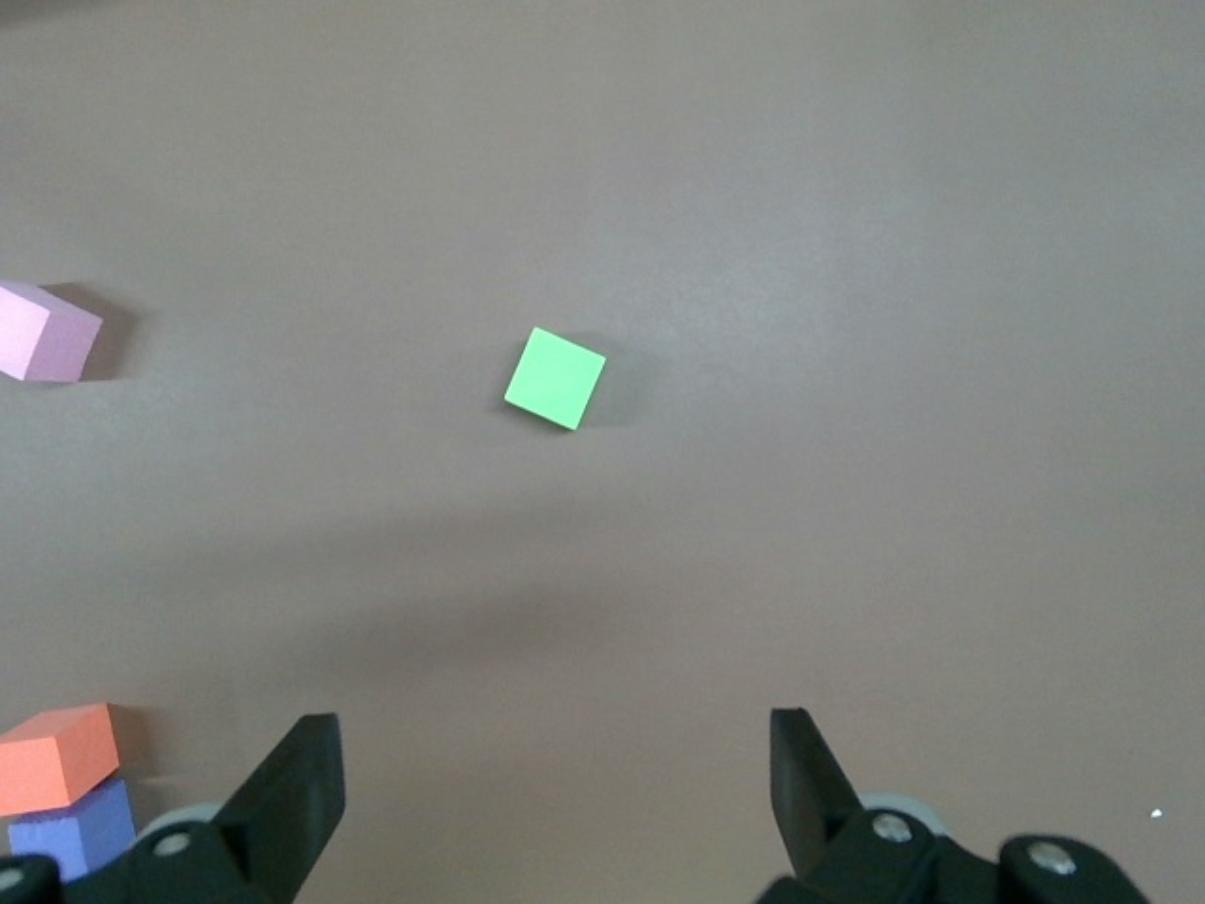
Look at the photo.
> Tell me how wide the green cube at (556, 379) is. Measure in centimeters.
~6.2 centimeters
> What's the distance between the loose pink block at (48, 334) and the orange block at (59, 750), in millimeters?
~329 millimeters
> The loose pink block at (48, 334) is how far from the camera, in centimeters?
~56.3 centimeters
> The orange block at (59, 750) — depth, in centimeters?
~57.3 centimeters
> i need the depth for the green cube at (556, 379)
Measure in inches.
~22.0 inches
